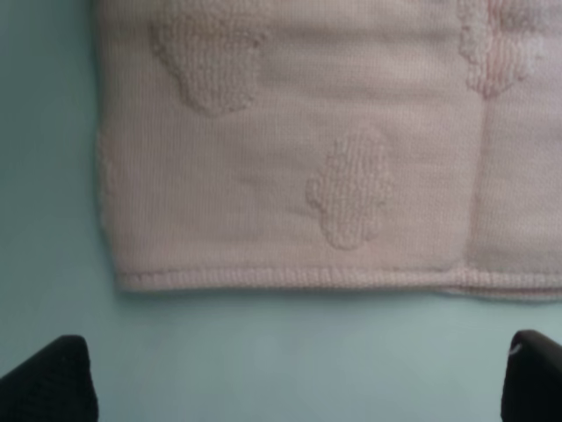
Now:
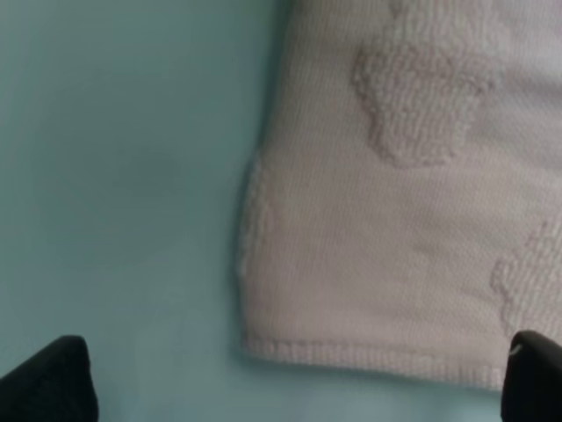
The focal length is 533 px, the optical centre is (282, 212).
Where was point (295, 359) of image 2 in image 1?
[158, 286]
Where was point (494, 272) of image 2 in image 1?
[307, 189]
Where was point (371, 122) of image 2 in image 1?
[177, 82]
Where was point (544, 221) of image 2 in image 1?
[335, 141]
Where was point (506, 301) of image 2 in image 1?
[322, 213]
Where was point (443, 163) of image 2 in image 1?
[245, 107]
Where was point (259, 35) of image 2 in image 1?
[77, 28]
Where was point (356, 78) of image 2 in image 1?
[156, 48]
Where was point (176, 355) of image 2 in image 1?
[72, 304]
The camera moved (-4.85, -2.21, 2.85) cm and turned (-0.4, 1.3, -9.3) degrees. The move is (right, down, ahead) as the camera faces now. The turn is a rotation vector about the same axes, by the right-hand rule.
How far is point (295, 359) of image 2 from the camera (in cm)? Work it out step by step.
In image 1: (158, 286)
Lens distortion: small
Corrected for the turn = (158, 286) rotated by (0.4, -1.3, 9.3) degrees = (135, 261)
Disparity in x = 135 - 295 = -160 px
Pixels from centre = 135 - 282 = -147 px
Depth = (focal length * move right - pixels from centre * move ahead) / disparity = (533 * (-4.85) - (-147) * 2.85) / (-160) = (-2585.05 - (-418.95)) / (-160) = -2166.1 / (-160) = 13.5 cm
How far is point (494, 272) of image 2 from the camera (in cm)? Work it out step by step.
In image 1: (307, 189)
Lens distortion: small
Corrected for the turn = (307, 189) rotated by (0.4, -1.3, 9.3) degrees = (299, 189)
Disparity in x = 299 - 494 = -195 px
Pixels from centre = 299 - 282 = 17 px
Depth = (focal length * move right - pixels from centre * move ahead) / disparity = (533 * (-4.85) - 17 * 2.85) / (-195) = (-2585.05 - 48.45) / (-195) = -2633.5 / (-195) = 13.5 cm
